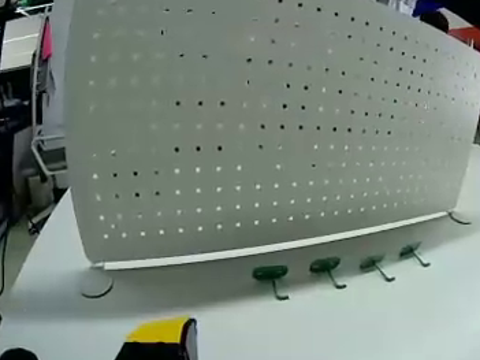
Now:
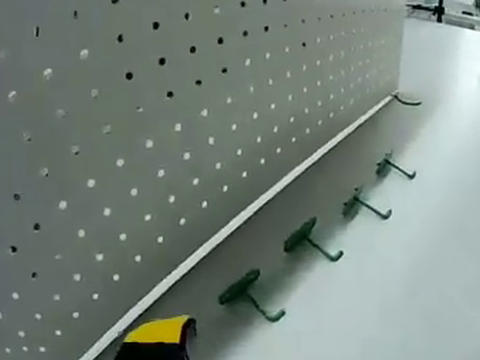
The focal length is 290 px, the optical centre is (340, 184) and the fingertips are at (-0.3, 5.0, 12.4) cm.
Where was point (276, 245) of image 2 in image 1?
[304, 264]
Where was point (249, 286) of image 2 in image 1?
[276, 277]
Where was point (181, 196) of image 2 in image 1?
[243, 209]
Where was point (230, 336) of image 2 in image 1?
[247, 295]
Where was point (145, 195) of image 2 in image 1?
[223, 195]
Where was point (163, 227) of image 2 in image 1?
[224, 220]
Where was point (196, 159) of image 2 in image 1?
[263, 192]
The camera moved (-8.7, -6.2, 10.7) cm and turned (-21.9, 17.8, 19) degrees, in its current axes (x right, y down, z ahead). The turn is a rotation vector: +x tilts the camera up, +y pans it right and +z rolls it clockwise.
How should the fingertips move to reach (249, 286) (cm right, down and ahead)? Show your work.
In image 1: (276, 277)
Lens distortion: large, but it has little effect on this depth
With the camera's turn undone = (276, 277) rotated by (21.9, -17.8, -19) degrees = (198, 200)
Shift in y = 200 - 286 = -86 px
Pixels from centre = 200 - 184 = 16 px
Depth = (focal length * move down - pixels from centre * move ahead) / shift = (290 * (-6.2) - 16 * 10.7) / (-86) = (-1798 - 171.2) / (-86) = -1969.2 / (-86) = 22.9 cm
Right of the camera: about -7.7 cm
Down from the camera: about 8.8 cm
From the fingertips = (right, down, depth) - fingertips = (-7.7, 8.8, 22.9) - (-0.3, 5.0, 12.4) = (-7.4, 3.8, 10.5) cm
Would the fingertips close on that exact spot? no
